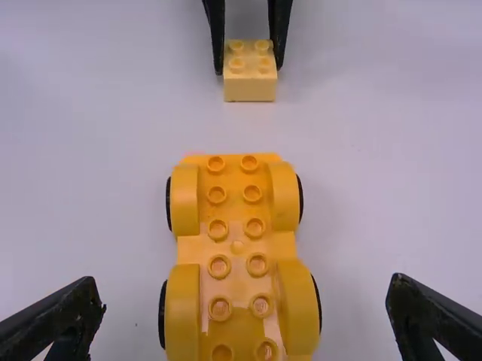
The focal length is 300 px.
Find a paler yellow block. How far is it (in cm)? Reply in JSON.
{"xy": [250, 73], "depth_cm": 17.5}
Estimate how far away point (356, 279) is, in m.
0.143
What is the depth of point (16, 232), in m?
0.145
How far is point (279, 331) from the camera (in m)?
0.111
